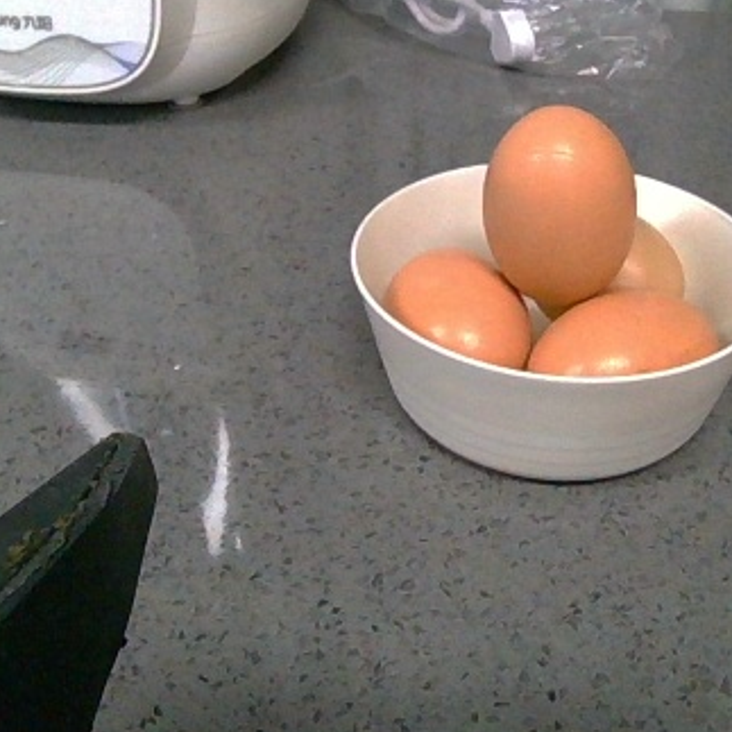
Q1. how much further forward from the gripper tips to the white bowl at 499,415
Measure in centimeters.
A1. It's 9.9 centimeters.

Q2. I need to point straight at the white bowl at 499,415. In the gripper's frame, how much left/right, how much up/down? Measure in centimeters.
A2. Go 0.9 centimeters to the right and 7.6 centimeters down.

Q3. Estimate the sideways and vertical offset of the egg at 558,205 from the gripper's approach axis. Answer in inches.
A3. The alignment correction needed for the egg at 558,205 in the end effector's frame is 1.0 inches to the right and 1.4 inches down.

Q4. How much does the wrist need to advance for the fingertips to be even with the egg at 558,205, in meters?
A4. Around 0.133 meters forward.

